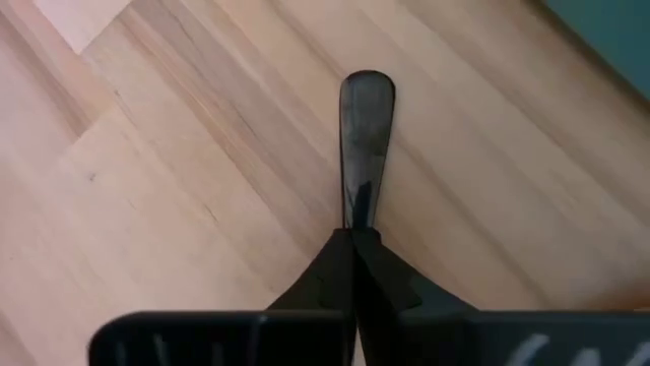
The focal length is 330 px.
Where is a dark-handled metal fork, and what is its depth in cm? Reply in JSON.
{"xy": [363, 137], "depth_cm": 10.1}
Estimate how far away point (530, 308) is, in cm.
10.1
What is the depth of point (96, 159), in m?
0.121
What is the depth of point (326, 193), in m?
0.110
